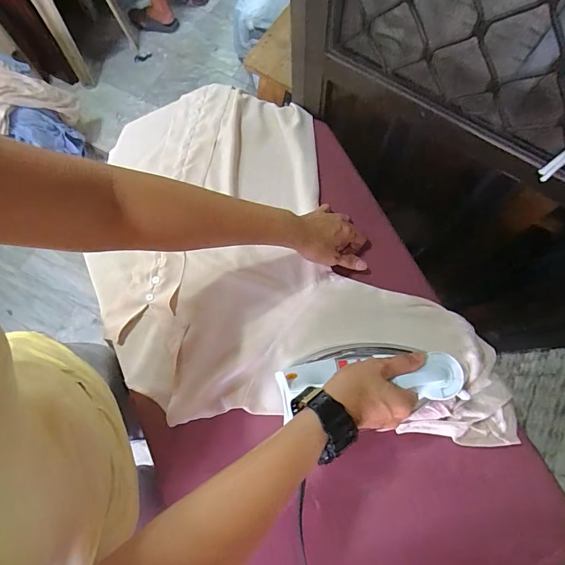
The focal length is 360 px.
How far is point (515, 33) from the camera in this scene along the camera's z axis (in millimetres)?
438

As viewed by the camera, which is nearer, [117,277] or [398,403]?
[398,403]

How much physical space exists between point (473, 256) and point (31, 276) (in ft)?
5.013

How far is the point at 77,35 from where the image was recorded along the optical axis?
1619 mm

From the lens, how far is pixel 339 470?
476mm

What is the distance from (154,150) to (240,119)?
0.157 meters

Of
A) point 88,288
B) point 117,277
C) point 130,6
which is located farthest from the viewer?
point 130,6

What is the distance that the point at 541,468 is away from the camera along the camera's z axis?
47.1 cm

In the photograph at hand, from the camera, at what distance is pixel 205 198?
0.391 meters

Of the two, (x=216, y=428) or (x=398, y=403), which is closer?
(x=398, y=403)

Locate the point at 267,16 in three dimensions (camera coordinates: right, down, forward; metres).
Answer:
(-0.053, -0.954, 1.303)

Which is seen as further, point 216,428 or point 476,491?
point 216,428

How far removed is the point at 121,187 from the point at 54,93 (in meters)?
1.275

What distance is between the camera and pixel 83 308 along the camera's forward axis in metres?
1.370

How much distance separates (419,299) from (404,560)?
0.326 metres

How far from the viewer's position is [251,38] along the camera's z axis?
134.2cm

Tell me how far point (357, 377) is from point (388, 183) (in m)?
0.440

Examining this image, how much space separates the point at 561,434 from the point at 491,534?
366mm

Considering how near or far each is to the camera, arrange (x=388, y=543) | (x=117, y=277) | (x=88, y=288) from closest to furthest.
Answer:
(x=388, y=543), (x=117, y=277), (x=88, y=288)

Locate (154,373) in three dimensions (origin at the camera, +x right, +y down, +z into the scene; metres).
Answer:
(-0.184, 0.131, 0.521)

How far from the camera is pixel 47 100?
1.284 metres

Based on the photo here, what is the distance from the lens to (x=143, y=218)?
351 millimetres

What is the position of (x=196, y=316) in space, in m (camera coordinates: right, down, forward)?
(-0.128, 0.050, 0.542)
